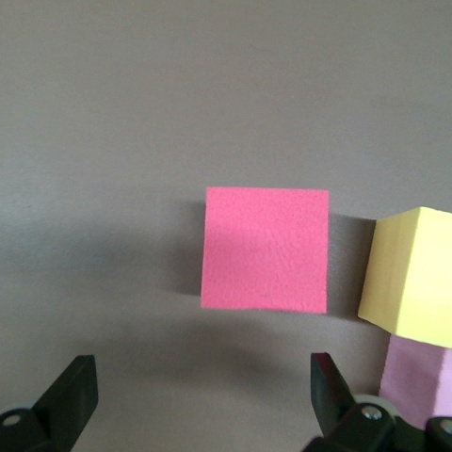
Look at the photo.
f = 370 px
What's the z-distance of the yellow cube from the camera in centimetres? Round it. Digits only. 17
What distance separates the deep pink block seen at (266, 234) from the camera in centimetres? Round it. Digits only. 18
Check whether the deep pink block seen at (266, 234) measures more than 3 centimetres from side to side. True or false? true
